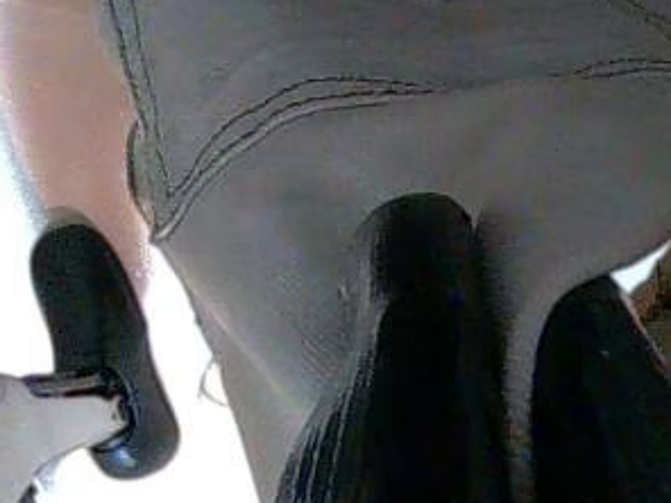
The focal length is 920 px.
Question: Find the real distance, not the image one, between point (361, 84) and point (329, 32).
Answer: 2.2 cm

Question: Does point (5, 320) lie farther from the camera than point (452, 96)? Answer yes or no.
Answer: Yes

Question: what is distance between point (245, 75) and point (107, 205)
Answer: 53.5 cm

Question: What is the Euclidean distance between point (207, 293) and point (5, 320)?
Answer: 61.0 cm

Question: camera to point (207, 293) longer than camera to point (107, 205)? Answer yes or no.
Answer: No

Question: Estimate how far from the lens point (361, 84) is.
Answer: 14.4 cm

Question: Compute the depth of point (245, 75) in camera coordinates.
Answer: 15.4 cm

